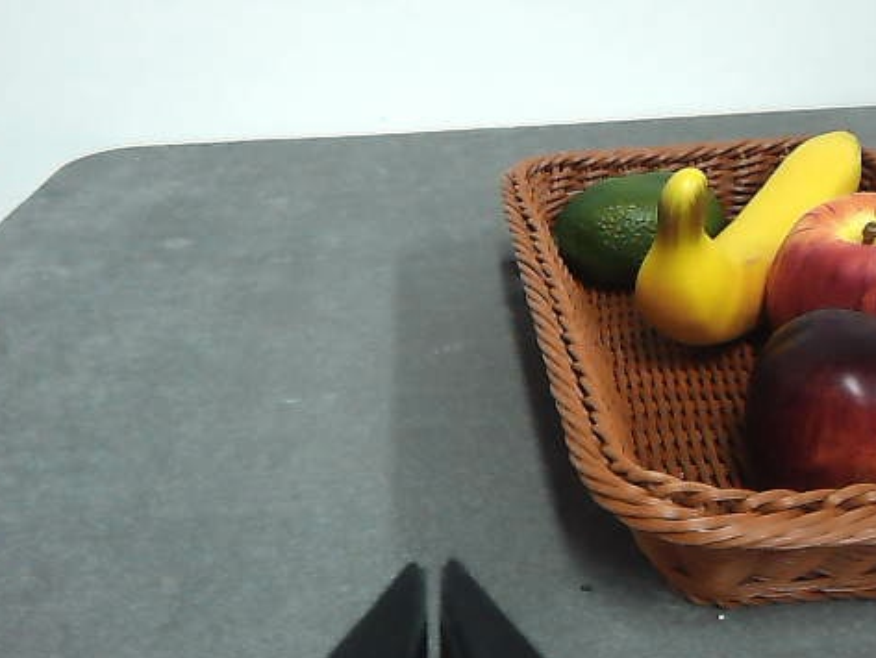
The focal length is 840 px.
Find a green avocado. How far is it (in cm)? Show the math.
Pixel: (623, 221)
Edges: (589, 282), (619, 177)
Size in pixels = sqrt((619 - 589)^2 + (282 - 177)^2) = 109 px
Physical size ≈ 5.3 cm
Distance from the camera = focal length * physical size / size in pixels = 840 * 5.3 / 109 = 40.8 cm
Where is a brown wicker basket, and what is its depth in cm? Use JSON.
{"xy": [699, 505], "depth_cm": 21.6}
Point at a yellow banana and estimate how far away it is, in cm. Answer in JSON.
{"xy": [736, 238], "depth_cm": 36.1}
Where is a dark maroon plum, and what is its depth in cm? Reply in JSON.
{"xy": [841, 397], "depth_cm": 25.6}
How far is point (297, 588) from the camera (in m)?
0.280
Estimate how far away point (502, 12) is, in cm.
65.7
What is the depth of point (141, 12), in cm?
64.5
